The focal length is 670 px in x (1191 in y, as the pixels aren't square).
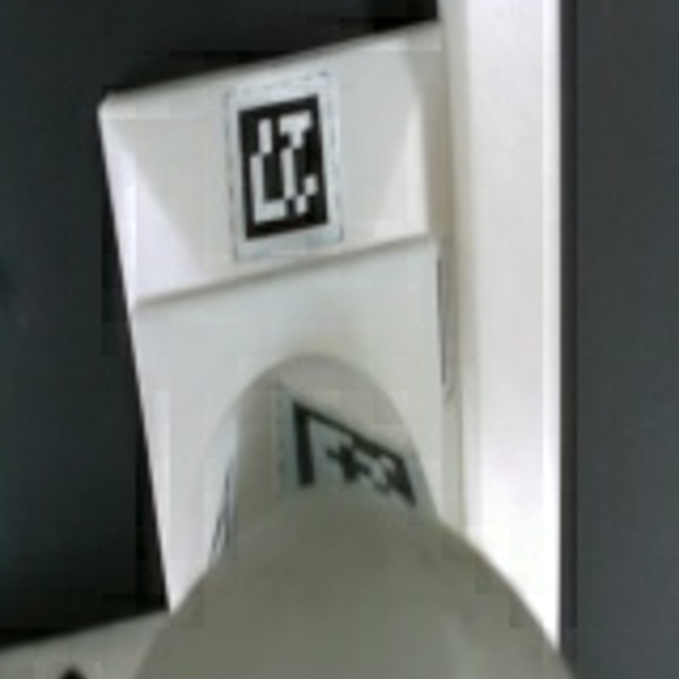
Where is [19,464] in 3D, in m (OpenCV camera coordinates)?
(-0.089, 0.020, 0.188)

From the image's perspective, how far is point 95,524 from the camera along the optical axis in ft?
0.634

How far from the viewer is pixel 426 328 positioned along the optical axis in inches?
4.87

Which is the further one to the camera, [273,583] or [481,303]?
[481,303]

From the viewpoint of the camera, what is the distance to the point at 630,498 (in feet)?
0.674

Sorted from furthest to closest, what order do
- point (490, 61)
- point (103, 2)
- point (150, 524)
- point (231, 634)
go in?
point (150, 524) > point (103, 2) > point (490, 61) > point (231, 634)

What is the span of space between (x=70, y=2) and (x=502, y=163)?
0.351ft

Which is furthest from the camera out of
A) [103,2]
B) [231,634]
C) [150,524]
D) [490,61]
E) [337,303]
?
[150,524]

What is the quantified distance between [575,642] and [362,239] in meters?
0.112

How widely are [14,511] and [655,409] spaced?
18.8 cm

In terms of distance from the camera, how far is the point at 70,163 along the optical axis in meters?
0.174

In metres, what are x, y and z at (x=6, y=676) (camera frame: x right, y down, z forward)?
(-0.095, 0.054, 0.191)

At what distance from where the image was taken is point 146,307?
121mm

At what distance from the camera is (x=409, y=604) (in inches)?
2.55

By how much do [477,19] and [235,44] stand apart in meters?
0.062

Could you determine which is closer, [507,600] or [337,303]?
[507,600]

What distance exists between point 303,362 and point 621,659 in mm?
148

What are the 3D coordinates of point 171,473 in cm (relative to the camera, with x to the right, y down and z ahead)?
(-3.1, 1.4, 12.5)

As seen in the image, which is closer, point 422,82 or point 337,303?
point 337,303

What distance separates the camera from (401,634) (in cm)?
6.3

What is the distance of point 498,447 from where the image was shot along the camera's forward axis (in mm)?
167

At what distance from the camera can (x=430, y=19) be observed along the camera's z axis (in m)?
0.175
